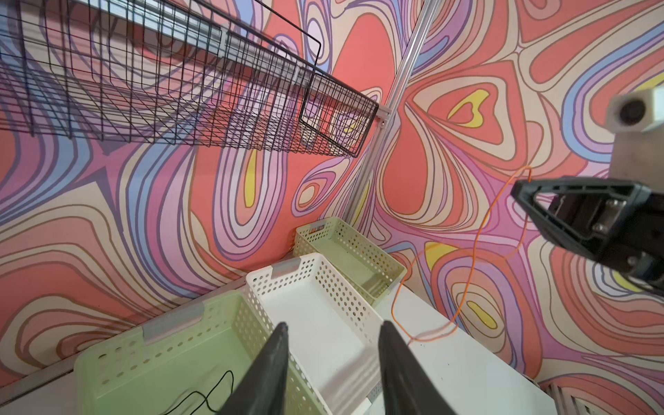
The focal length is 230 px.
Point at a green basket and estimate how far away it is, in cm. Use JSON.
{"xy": [328, 237], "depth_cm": 83.0}
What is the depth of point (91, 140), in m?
0.278
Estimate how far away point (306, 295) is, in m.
0.580
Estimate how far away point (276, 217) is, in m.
0.605
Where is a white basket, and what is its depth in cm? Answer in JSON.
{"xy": [305, 296], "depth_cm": 57.9}
